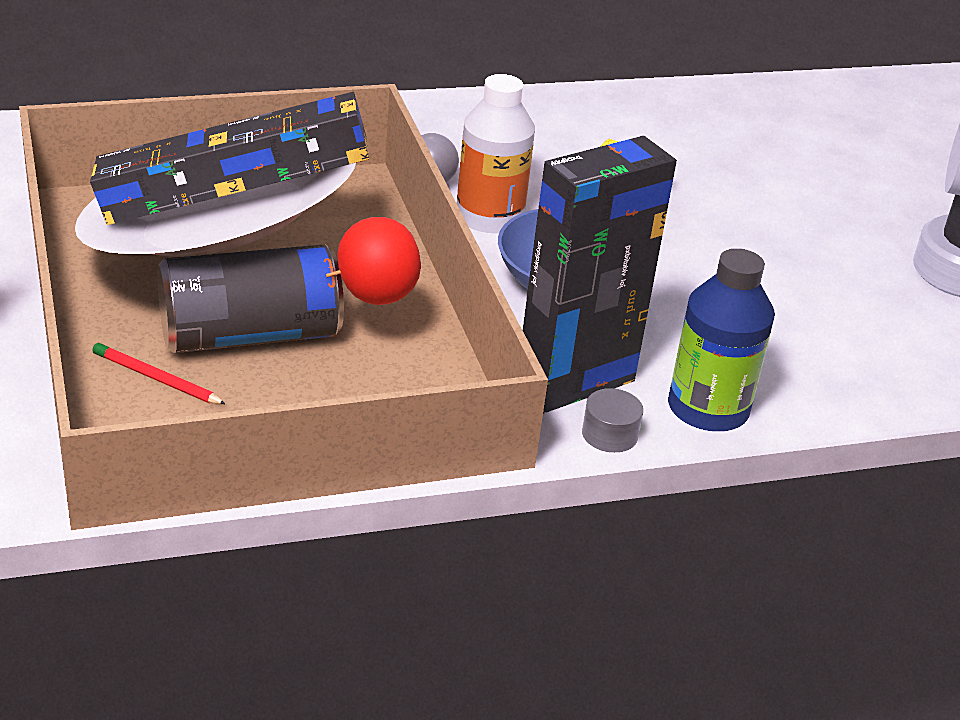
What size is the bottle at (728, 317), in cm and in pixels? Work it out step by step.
Real size: about 13.0 cm
Edges: (701, 428), (746, 250)
Size in pixels = sqrt((746 - 701)^2 + (428 - 250)^2) = 184 px
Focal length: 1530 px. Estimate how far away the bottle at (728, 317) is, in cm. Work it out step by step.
Depth = focal length * real size / size in pixels = 1530 * 13.0 / 184 = 108.1 cm
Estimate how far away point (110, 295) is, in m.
1.124
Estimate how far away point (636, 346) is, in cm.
107.9
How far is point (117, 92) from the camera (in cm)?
271.6
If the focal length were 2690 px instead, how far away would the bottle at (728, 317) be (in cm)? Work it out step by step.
Depth = focal length * real size / size in pixels = 2690 * 13.0 / 184 = 190.1 cm
